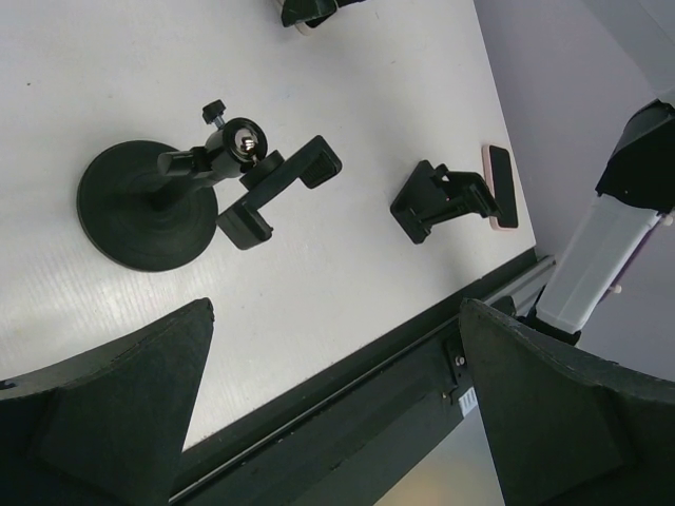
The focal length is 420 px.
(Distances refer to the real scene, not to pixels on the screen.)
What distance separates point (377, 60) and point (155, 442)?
22.37 inches

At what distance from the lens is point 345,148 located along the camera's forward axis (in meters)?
0.507

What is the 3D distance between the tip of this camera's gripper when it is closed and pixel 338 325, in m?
0.324

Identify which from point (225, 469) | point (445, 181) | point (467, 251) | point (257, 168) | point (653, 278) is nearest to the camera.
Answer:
point (257, 168)

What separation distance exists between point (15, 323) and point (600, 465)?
349 millimetres

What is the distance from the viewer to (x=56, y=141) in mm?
315

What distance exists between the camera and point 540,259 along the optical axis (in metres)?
0.827

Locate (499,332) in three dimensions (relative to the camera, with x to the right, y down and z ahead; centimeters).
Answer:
(4.3, 2.0, 11.1)

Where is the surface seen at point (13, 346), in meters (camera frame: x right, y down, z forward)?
(-0.227, 0.060, 0.285)

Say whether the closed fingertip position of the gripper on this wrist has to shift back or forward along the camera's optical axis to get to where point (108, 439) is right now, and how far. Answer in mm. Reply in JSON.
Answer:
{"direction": "back", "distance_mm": 67}

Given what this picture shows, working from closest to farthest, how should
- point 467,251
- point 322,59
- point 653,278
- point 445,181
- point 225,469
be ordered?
point 225,469 < point 322,59 < point 445,181 < point 467,251 < point 653,278

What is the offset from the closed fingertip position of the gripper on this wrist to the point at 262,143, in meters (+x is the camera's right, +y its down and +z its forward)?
(-0.041, -0.081, 0.077)

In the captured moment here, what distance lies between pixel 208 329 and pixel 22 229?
24.2cm

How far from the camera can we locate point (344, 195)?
1.629 feet

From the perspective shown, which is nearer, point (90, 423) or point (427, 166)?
point (90, 423)

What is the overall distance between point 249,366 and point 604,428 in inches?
14.20

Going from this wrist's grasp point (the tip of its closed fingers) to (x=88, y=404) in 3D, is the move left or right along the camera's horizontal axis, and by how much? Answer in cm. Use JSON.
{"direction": "left", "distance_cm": 4.5}

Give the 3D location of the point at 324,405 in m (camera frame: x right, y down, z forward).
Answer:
(-0.017, 0.157, 0.445)

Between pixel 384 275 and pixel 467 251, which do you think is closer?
pixel 384 275

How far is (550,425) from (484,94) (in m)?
0.766

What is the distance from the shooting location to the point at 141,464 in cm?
9.7

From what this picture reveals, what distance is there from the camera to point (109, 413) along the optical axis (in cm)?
8.3

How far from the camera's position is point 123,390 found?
0.089m

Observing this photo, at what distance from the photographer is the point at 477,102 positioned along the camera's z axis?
72.0cm

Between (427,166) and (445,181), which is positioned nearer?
(445,181)

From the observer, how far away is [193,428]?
1.164ft

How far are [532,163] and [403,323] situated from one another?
48.6 centimetres
